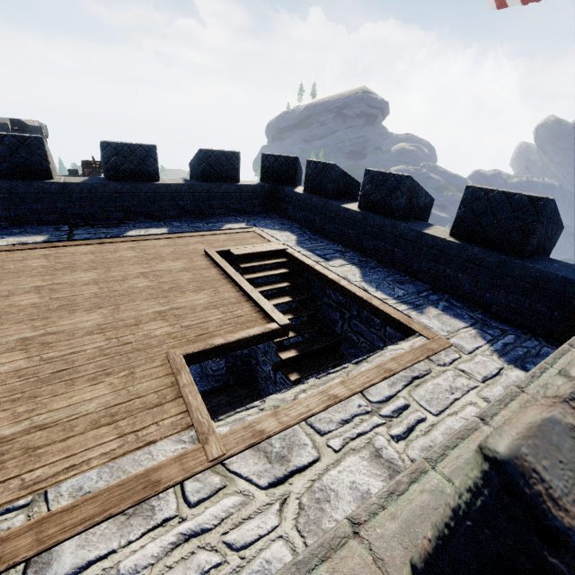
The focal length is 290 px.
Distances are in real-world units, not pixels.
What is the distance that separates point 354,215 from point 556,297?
14.2 ft

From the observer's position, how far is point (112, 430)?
251 centimetres

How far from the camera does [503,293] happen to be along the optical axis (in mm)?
4867

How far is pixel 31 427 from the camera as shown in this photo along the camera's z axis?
247 cm

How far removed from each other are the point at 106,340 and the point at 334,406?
112 inches

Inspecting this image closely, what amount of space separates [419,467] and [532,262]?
15.6 feet

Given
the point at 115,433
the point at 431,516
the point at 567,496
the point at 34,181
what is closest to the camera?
the point at 567,496

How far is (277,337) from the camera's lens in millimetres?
4109

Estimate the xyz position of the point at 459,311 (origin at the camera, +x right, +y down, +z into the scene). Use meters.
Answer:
(3.05, 0.42, 5.09)

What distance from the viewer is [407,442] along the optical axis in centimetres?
267

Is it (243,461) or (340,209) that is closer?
(243,461)

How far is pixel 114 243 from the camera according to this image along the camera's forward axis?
6547mm

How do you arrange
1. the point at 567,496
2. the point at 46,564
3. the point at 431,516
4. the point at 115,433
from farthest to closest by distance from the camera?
the point at 115,433
the point at 46,564
the point at 431,516
the point at 567,496

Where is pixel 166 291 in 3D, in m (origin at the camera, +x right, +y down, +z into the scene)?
(-2.01, 0.07, 4.78)

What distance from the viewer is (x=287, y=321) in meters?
4.15

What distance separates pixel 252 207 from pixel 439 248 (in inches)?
257

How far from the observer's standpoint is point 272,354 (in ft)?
31.0

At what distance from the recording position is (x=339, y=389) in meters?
3.13

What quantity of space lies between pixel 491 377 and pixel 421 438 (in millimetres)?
1579

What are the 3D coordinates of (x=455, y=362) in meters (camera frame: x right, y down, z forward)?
(2.21, 0.99, 3.79)

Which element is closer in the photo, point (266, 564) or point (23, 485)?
point (266, 564)

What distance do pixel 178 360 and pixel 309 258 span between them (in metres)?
4.27

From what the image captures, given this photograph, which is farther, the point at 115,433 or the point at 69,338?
the point at 69,338
